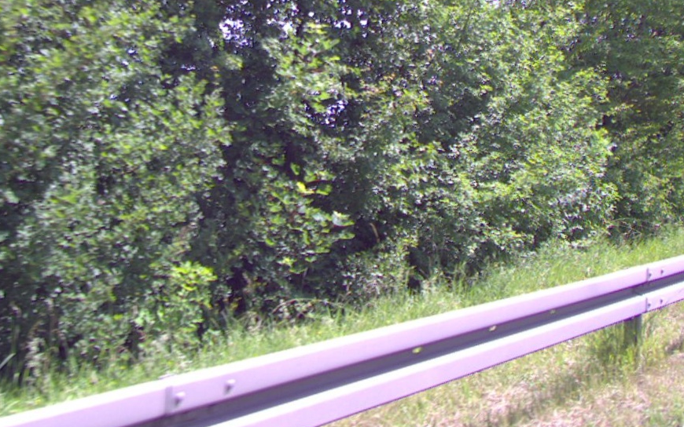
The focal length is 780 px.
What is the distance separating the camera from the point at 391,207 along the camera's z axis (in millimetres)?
8629

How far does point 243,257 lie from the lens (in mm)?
7688

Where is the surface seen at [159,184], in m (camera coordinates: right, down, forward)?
(-1.48, -0.21, 6.24)

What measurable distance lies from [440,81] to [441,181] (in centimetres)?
117

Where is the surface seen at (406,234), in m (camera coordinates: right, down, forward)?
(0.67, 0.21, 8.86)

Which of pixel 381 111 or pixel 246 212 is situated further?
pixel 381 111

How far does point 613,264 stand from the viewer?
9555mm

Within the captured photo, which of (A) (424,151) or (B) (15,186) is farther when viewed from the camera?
(A) (424,151)

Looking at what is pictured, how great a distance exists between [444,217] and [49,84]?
5.00 m

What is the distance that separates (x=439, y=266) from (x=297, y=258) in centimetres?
330

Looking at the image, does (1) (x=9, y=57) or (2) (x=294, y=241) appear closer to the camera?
(1) (x=9, y=57)

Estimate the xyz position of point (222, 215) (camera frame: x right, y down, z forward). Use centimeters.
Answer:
(-113, 2, 732)

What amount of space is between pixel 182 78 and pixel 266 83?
834mm

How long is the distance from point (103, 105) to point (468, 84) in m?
5.89

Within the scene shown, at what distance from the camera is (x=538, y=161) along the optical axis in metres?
9.13

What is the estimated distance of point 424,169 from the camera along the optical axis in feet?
29.0

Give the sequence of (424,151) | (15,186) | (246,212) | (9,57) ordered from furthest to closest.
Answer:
(424,151) → (246,212) → (15,186) → (9,57)

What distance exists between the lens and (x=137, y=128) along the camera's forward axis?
6.23 m

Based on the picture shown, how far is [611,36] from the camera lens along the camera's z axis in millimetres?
15347

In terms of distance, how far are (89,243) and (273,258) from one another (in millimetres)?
2224

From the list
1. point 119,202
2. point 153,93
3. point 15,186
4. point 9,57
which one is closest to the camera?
point 9,57

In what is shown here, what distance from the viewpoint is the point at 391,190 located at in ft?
29.6

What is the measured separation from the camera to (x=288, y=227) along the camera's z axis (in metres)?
7.86
